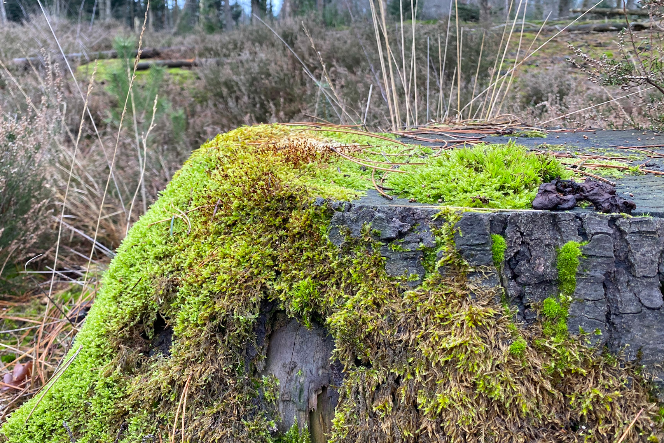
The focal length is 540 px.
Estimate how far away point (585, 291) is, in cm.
32.2
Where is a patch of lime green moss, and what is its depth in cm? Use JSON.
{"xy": [478, 177], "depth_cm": 37.5}
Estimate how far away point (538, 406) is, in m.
0.326
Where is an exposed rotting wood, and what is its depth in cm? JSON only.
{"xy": [304, 378], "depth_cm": 38.5}
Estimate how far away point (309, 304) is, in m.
0.379
